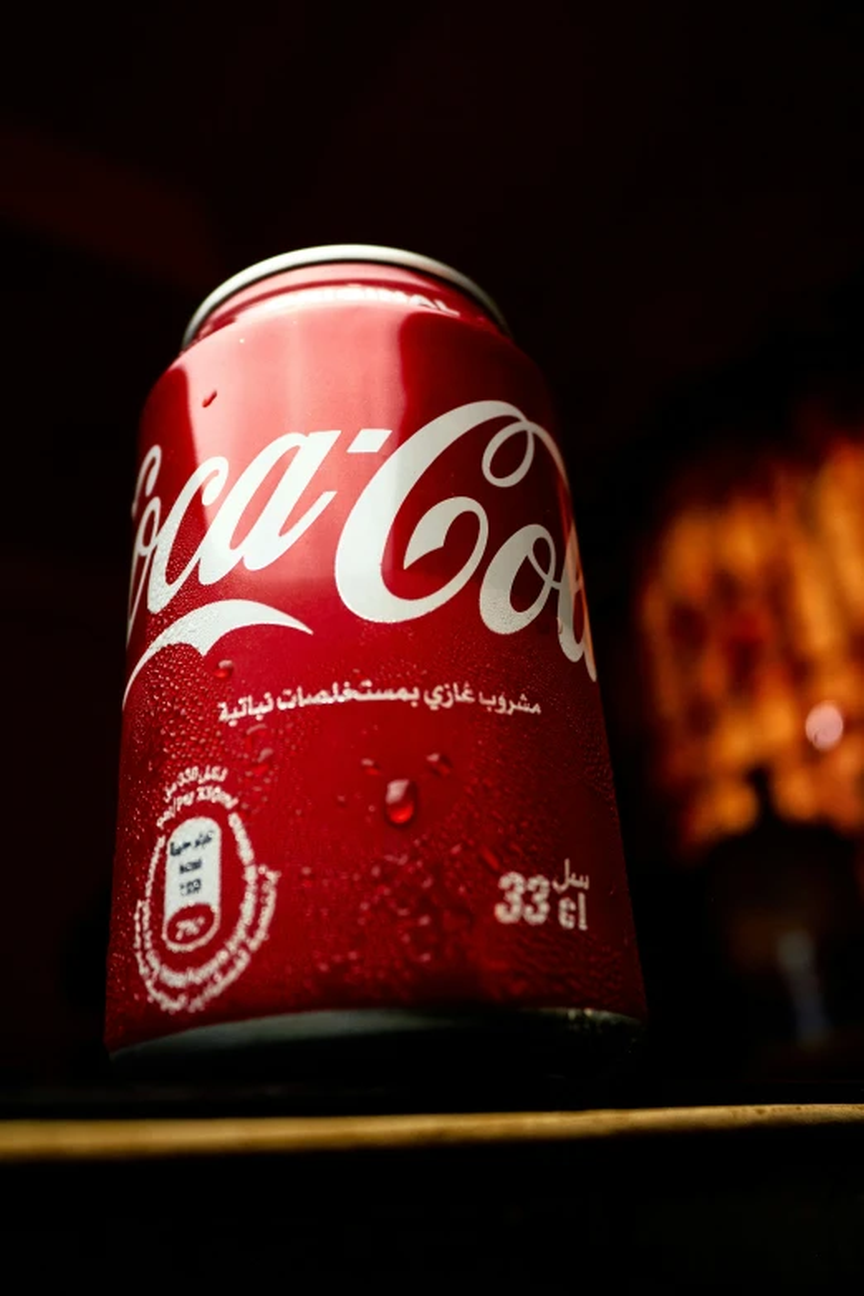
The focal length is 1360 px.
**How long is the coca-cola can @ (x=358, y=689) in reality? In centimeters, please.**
11.2 cm

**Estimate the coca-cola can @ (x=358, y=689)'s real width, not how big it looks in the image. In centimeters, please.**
6.5 cm

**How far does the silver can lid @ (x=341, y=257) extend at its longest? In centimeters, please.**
5.0 cm

